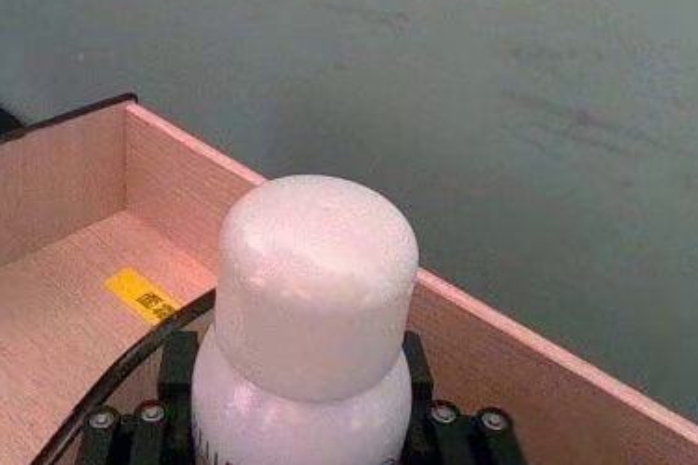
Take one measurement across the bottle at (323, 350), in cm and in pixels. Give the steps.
Actual size ≈ 3.7 cm
Edge pixels: (201, 344), (400, 354)
Size in pixels = √((400 − 201)² + (354 − 344)²) = 199 px
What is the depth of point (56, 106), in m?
0.53
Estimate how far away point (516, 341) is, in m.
0.20
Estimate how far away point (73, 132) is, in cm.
29.2
